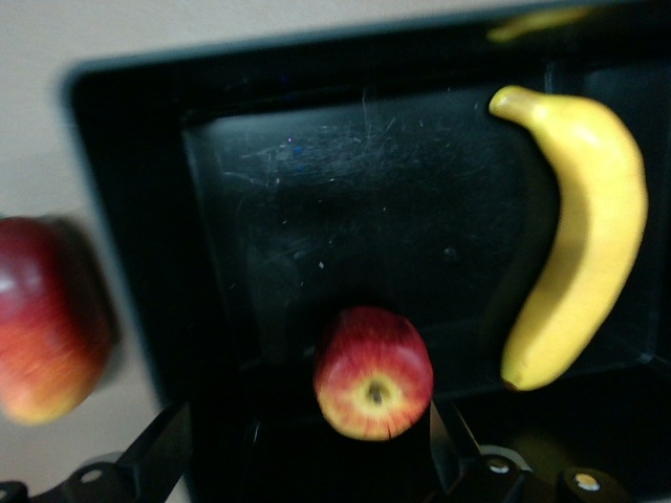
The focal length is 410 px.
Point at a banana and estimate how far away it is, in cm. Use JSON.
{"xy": [590, 149], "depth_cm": 22.1}
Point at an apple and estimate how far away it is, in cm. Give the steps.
Position in the image: (373, 371)
Edge pixels: (373, 307), (373, 440)
Apparent size = 440 - 307 = 133 px
True size ≈ 7.4 cm
Distance = focal length × true size / apparent size = 410 × 7.4 / 133 = 22.8 cm
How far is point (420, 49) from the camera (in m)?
0.17
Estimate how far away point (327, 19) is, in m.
0.22
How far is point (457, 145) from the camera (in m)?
0.24
